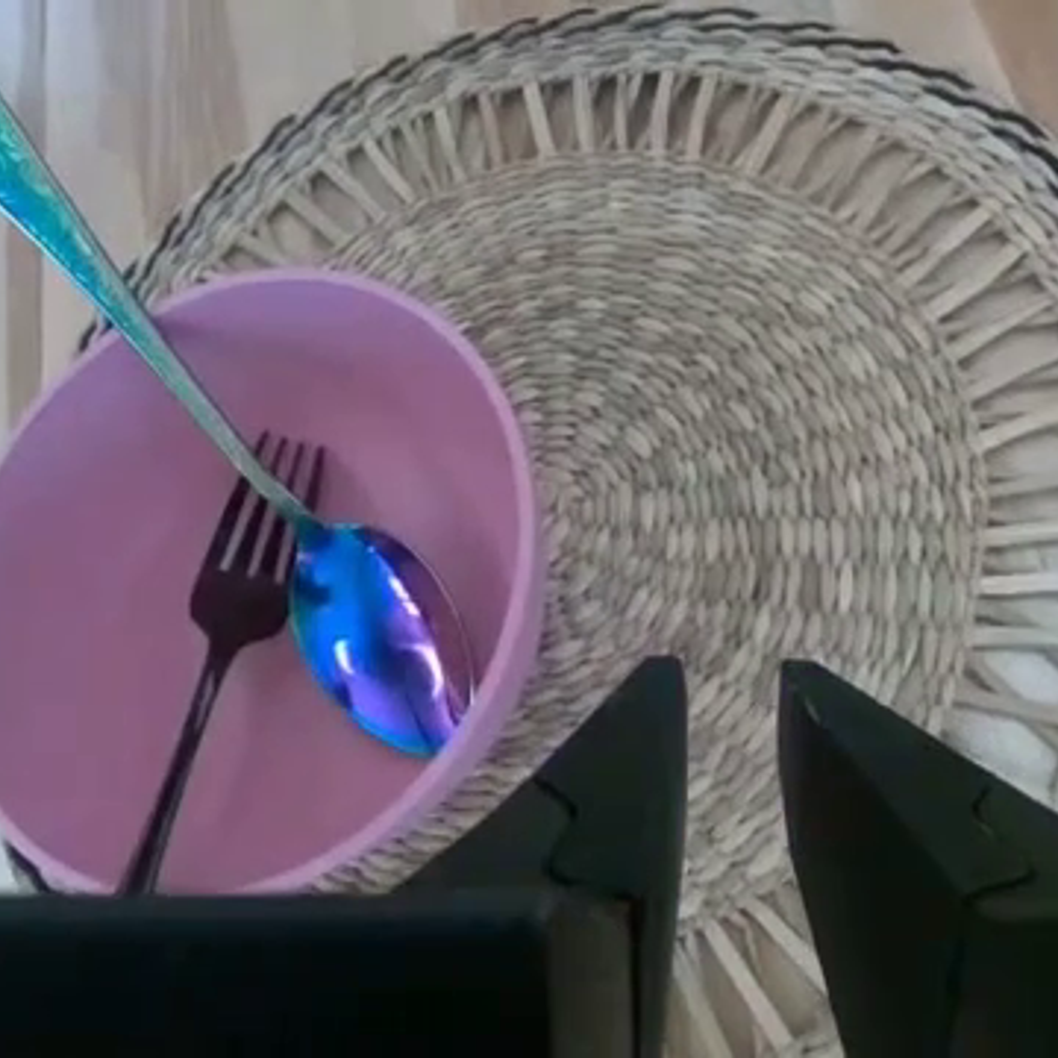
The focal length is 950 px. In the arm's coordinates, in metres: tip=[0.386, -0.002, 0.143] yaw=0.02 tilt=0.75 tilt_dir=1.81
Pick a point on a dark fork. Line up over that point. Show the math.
Dark fork: at (224, 636)
Where the gripper would land: (800, 808)
Gap right in the picture ≈ -0.145 m
Gap up in the picture ≈ 0.042 m
Picture right, in the arm's axes = (cos(yaw), sin(yaw)) = (cos(0.02), sin(0.02)) = (1.000, 0.020)
Picture up, in the arm's axes = (-sin(yaw), cos(yaw)) = (-0.020, 1.000)
Move = gap right * picture right + gap up * picture up = -0.145 * (1.000, 0.020) + 0.042 * (-0.020, 1.000) = (-0.146, 0.039) m
Goal = tip + move = (0.386, -0.002) + (-0.146, 0.039) = (0.240, 0.037) m
Length of the move = sqrt((-0.146)^2 + 0.039^2) = 0.151 m
Lined up before the move (within 0.02 m)? 0.151 >= 0.02, so no
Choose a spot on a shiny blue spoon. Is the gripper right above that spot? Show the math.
Shiny blue spoon: at (362, 636)
Where the gripper would land: (800, 808)
Gap right in the picture ≈ -0.108 m
Gap up in the picture ≈ 0.042 m
Picture right, in the arm's axes = (cos(yaw), sin(yaw)) = (cos(0.02), sin(0.02)) = (1.000, 0.020)
Picture up, in the arm's axes = (-sin(yaw), cos(yaw)) = (-0.020, 1.000)
Move = gap right * picture right + gap up * picture up = -0.108 * (1.000, 0.020) + 0.042 * (-0.020, 1.000) = (-0.109, 0.040) m
Goal = tip + move = (0.386, -0.002) + (-0.109, 0.040) = (0.277, 0.038) m
Length of the move = sqrt((-0.109)^2 + 0.040^2) = 0.116 m
Lined up (within 0.02 m)? 0.116 >= 0.02, so no
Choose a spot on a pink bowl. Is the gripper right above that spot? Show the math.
Pink bowl: at (83, 589)
Where the gripper would land: (800, 808)
Gap right in the picture ≈ -0.186 m
Gap up in the picture ≈ 0.055 m
Picture right, in the arm's axes = (cos(yaw), sin(yaw)) = (cos(0.02), sin(0.02)) = (1.000, 0.020)
Picture up, in the arm's axes = (-sin(yaw), cos(yaw)) = (-0.020, 1.000)
Move = gap right * picture right + gap up * picture up = -0.186 * (1.000, 0.020) + 0.055 * (-0.020, 1.000) = (-0.187, 0.051) m
Goal = tip + move = (0.386, -0.002) + (-0.187, 0.051) = (0.199, 0.049) m
Length of the move = sqrt((-0.187)^2 + 0.051^2) = 0.194 m
Lined up (within 0.02 m)? 0.194 >= 0.02, so no
